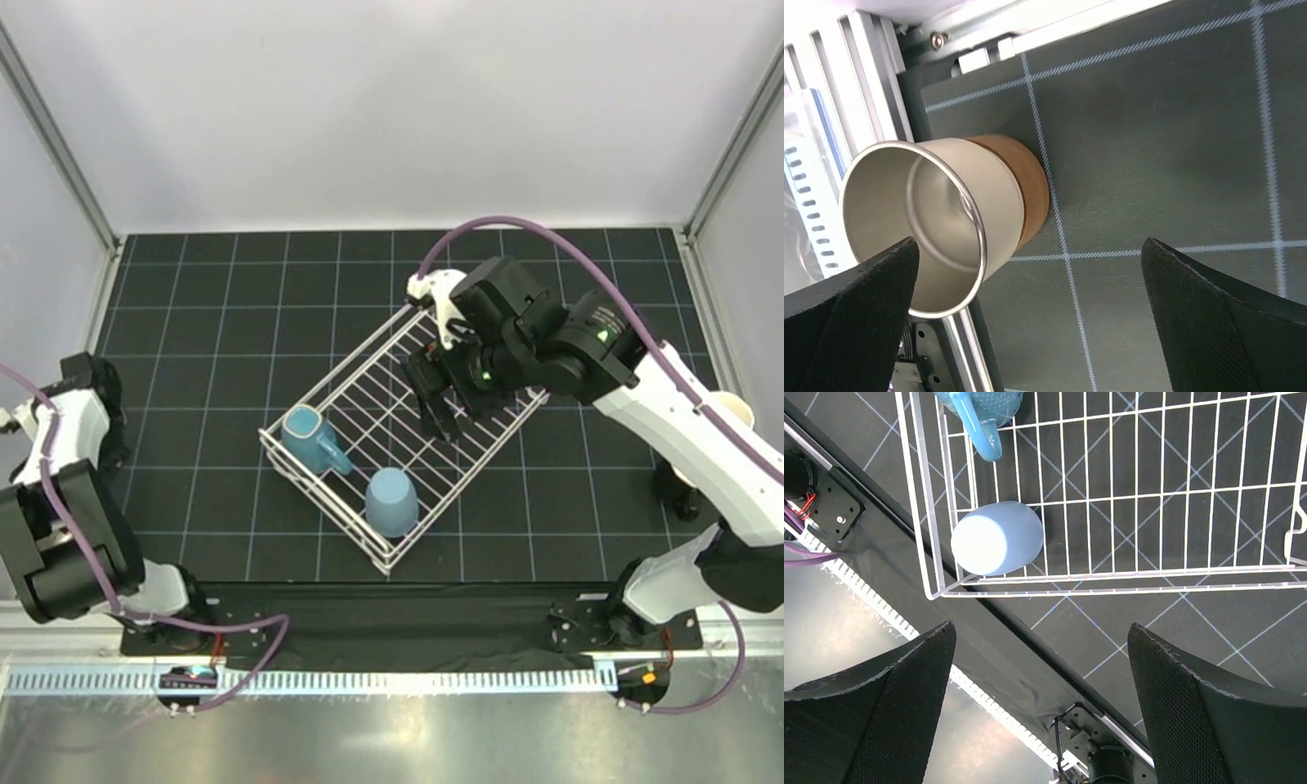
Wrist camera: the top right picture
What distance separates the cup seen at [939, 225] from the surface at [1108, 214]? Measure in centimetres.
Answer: roughly 9.8 centimetres
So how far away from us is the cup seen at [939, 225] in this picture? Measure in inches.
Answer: 8.4 inches from the camera.
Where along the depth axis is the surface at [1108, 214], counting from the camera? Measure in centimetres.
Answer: 20.0 centimetres.
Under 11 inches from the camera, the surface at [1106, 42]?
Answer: yes
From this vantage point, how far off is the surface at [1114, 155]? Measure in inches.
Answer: The surface at [1114, 155] sits about 7.5 inches away.
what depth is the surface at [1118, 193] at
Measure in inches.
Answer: 7.7 inches from the camera.
